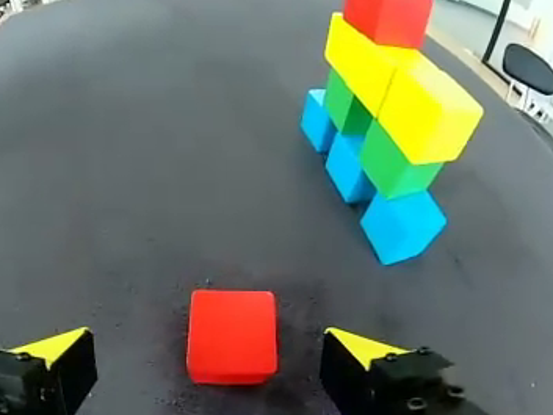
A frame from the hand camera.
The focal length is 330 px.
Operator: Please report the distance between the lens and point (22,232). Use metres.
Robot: 0.141
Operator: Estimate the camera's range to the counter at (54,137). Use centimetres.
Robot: 18.9
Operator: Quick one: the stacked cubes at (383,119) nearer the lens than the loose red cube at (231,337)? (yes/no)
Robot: no
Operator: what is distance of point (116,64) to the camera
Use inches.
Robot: 10.1
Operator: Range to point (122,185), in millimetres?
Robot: 172
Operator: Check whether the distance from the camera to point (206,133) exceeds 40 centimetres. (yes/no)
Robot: no
